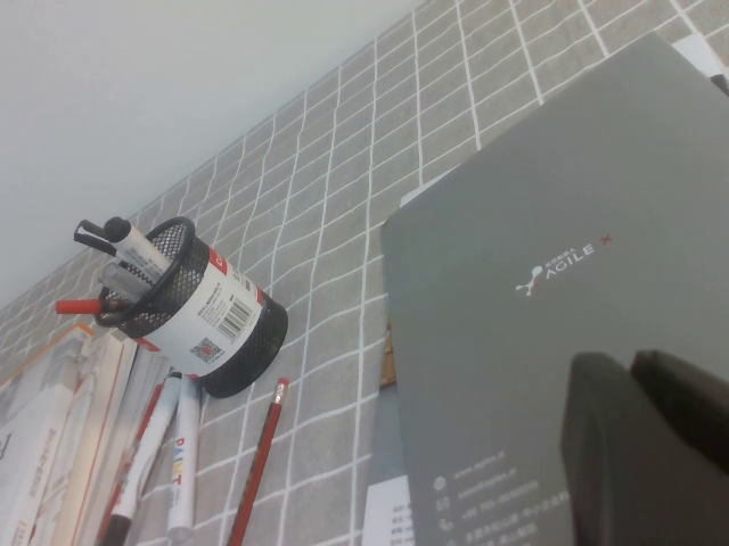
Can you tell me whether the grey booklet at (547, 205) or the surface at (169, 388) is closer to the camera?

The grey booklet at (547, 205).

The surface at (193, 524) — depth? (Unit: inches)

16.2in.

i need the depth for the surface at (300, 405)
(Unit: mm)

419mm.

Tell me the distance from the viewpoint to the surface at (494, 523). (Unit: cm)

27.6cm.

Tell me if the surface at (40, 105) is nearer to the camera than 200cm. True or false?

True.

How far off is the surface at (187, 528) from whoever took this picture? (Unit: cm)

40.8cm.

